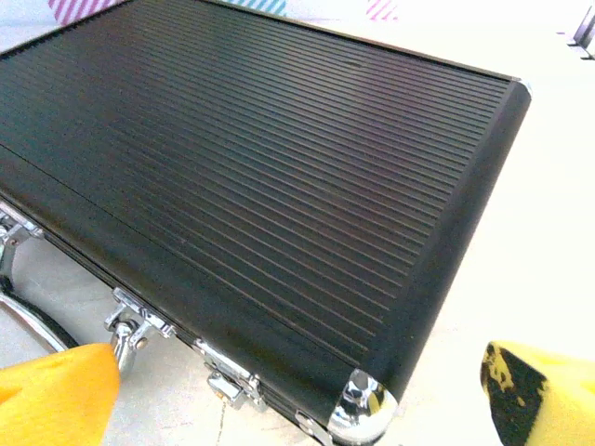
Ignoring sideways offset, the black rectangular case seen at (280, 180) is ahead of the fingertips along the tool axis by 7.7 cm.
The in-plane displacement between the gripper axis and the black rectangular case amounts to 0.7 cm to the left and 2.1 cm up.
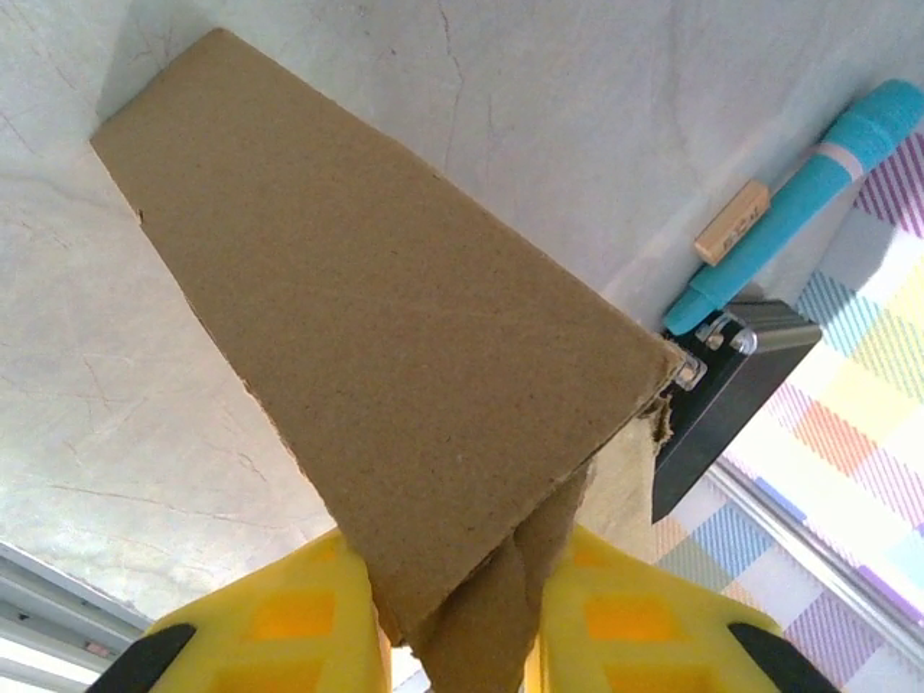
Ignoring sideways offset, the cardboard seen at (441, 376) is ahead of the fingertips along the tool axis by 0.9 cm.
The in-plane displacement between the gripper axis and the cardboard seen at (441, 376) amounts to 0.3 cm to the left and 3.0 cm up.
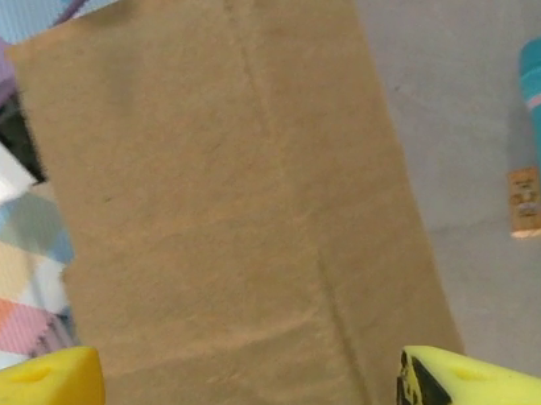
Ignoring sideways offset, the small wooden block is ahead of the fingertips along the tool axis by 34.5 cm.
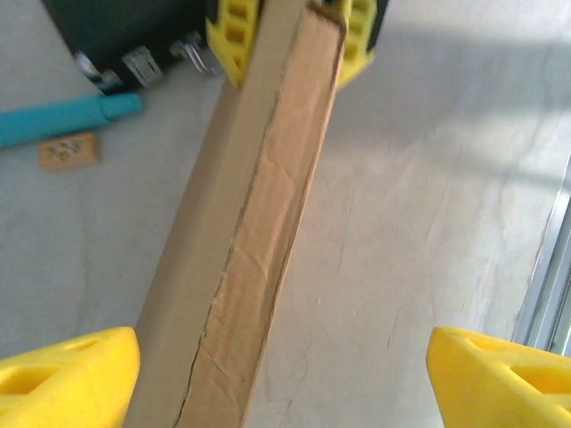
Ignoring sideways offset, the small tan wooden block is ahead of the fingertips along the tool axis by 28.7 cm.
